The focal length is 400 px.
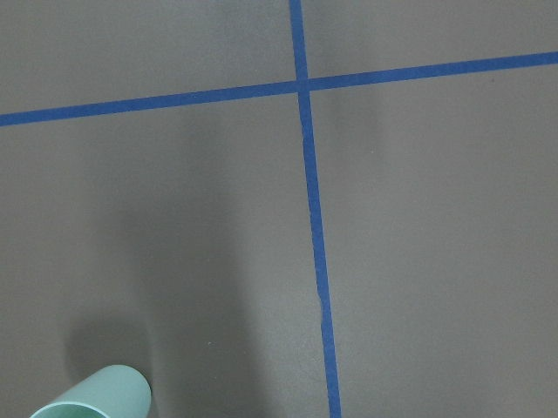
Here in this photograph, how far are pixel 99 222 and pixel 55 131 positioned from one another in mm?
87

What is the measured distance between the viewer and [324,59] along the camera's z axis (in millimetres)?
340

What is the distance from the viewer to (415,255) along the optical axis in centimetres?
34.6

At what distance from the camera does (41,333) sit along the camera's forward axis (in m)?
0.355

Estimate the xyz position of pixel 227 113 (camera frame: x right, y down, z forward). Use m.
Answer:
(-0.044, -0.080, 0.344)

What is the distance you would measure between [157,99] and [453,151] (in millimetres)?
256

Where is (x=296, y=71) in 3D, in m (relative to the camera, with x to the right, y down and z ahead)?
(0.015, -0.115, 0.341)

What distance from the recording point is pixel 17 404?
358 mm

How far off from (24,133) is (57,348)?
191mm

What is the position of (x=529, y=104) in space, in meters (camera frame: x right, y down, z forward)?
(0.211, -0.087, 0.337)

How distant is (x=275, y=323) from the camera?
1.151 ft

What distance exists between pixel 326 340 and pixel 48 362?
9.74 inches

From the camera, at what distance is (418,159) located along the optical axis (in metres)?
0.342

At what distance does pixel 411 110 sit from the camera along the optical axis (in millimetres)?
340

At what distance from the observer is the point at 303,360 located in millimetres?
352

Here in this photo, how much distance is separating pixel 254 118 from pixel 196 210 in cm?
9.3

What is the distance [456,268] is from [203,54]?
11.16 inches

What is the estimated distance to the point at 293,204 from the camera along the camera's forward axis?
34.6 cm
